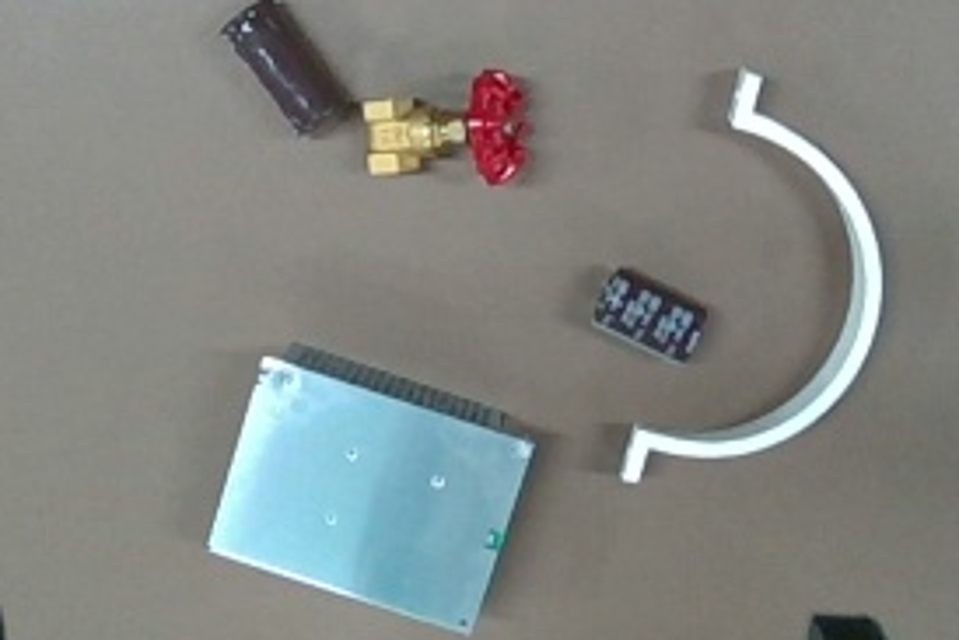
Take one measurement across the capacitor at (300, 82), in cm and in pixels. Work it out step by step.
True size ≈ 6.7 cm
Endpoints: (248, 9), (333, 128)
Size in pixels = √((333 - 248)² + (128 - 9)²) = 146 px
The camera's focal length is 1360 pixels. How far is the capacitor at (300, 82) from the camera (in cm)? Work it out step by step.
Depth = focal length · true size / size in pixels = 1360 · 6.7 / 146 = 62.4 cm
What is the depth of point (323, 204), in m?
0.648
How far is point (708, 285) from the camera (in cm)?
64.3
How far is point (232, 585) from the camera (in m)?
0.671
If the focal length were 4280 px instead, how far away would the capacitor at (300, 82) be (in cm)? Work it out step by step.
Depth = focal length · true size / size in pixels = 4280 · 6.7 / 146 = 196.4 cm
